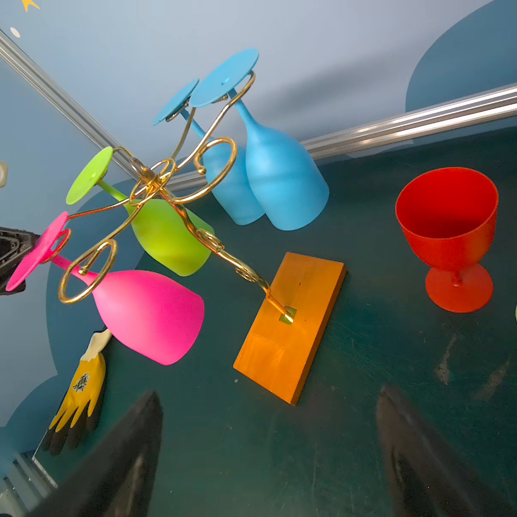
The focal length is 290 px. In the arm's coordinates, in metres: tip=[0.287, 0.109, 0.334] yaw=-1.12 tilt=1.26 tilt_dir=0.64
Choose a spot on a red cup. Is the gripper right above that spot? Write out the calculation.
Red cup: pixel (448, 201)
Where the gripper would land: (420, 492)
Offset right in the picture ~ 0.124 m
Offset up in the picture ~ 0.221 m
Picture right, in the arm's axes = (cos(yaw), sin(yaw)) = (cos(-1.12), sin(-1.12)) = (0.436, -0.900)
Picture up, in the arm's axes = (-sin(yaw), cos(yaw)) = (0.900, 0.436)
Move = offset right * picture right + offset up * picture up = 0.124 * (0.436, -0.900) + 0.221 * (0.900, 0.436) = (0.253, -0.015) m
Goal = tip + move = (0.287, 0.109) + (0.253, -0.015) = (0.540, 0.094) m
Length of the move = sqrt(0.253**2 + (-0.015)**2) = 0.253 m
Lined up (within 0.02 m)? 0.253 >= 0.02, so no
